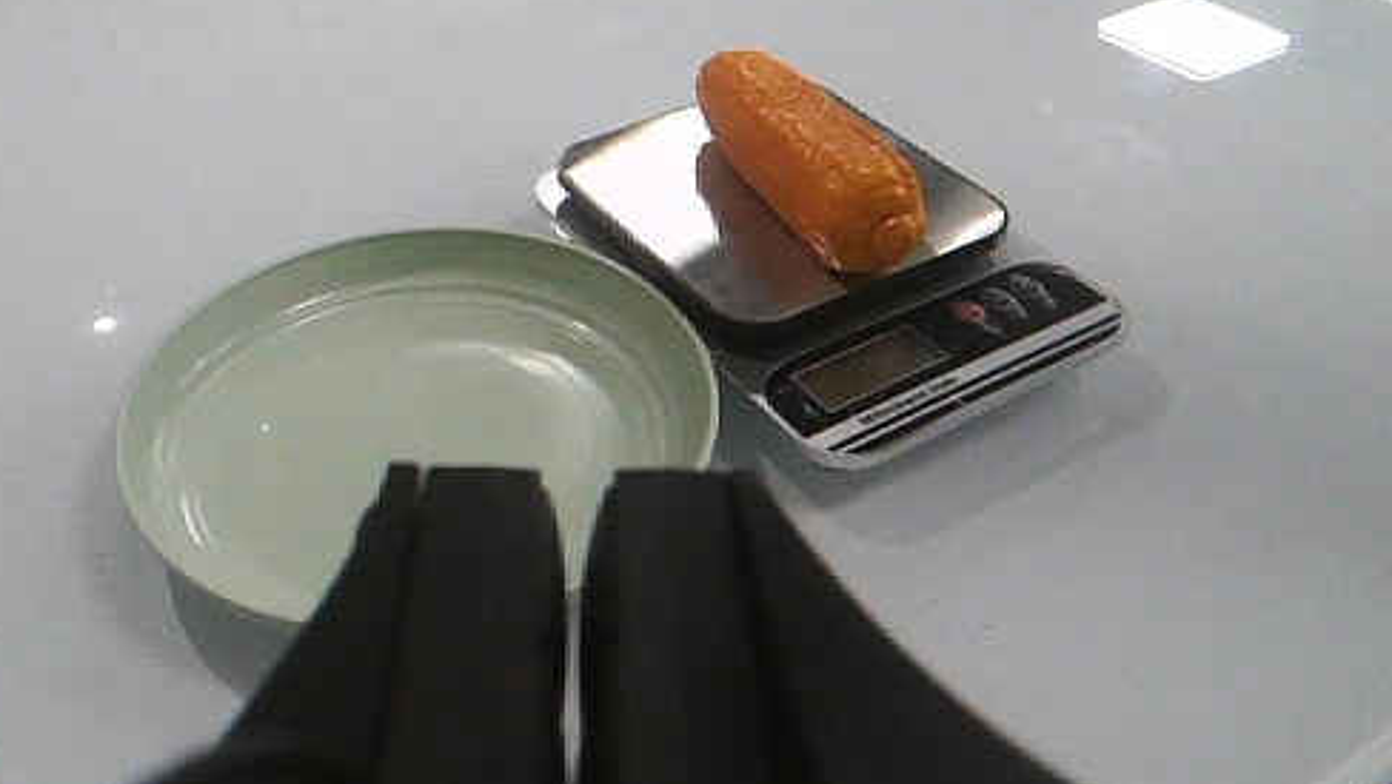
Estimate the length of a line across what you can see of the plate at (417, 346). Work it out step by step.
Real span ≈ 19.6 cm
Edges: (120, 457), (711, 378)
Span in the image = √((711 - 120)² + (457 - 378)²) = 596 px
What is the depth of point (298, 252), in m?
0.54
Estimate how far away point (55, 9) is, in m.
0.79
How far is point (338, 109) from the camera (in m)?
0.69
